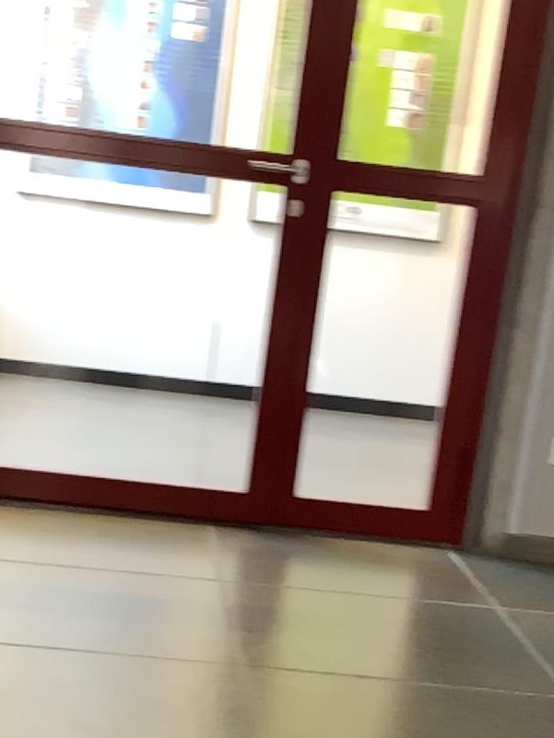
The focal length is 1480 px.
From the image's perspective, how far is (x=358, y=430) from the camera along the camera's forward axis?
4.89 metres

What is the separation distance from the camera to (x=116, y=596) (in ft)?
11.3

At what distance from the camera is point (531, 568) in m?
4.25

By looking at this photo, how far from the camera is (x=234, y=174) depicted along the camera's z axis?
4.29 metres

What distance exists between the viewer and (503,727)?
290 cm

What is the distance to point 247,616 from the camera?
342 centimetres

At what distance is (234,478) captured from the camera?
178 inches

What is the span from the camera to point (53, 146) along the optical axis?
14.1ft

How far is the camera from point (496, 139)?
4.36 meters
